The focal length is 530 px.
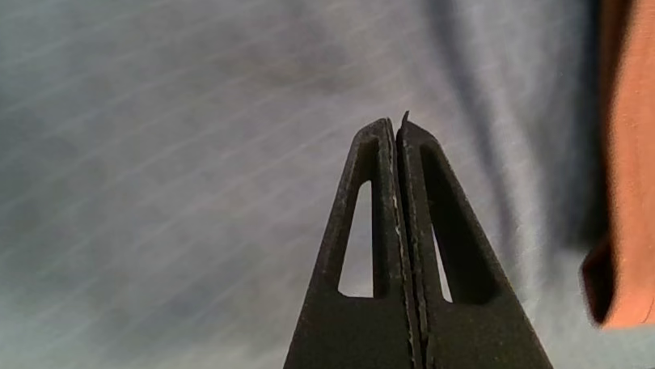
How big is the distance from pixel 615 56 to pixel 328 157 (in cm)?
10.5

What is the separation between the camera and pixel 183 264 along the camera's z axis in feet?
0.45

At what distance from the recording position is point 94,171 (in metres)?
0.12

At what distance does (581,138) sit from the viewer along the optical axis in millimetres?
191

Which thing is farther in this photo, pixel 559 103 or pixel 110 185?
pixel 559 103

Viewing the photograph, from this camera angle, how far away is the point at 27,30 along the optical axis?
0.11 meters

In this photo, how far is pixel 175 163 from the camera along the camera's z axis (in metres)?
0.13

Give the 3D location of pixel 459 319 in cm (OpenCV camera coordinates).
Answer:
(1.9, 2.0, 7.8)

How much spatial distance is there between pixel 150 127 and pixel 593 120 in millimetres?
153

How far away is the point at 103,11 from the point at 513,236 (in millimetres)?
151

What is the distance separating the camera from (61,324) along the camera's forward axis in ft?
0.42

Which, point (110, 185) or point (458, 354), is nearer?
point (458, 354)

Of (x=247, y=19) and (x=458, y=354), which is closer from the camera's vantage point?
(x=458, y=354)

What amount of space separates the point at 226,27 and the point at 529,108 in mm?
106

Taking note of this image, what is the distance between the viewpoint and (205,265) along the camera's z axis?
141 millimetres

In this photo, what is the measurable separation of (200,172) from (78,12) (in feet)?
0.15

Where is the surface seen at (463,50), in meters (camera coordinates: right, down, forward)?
(0.041, -0.040, 0.155)

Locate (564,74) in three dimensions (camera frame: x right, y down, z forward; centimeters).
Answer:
(8.2, -3.8, 17.6)

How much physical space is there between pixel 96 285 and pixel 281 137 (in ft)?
0.19

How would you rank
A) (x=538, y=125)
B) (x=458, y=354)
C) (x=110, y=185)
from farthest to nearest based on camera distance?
(x=538, y=125), (x=110, y=185), (x=458, y=354)

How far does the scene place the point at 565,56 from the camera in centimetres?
17.4

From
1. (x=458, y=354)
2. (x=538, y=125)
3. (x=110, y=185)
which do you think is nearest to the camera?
(x=458, y=354)

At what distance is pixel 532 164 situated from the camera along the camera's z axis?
0.18m
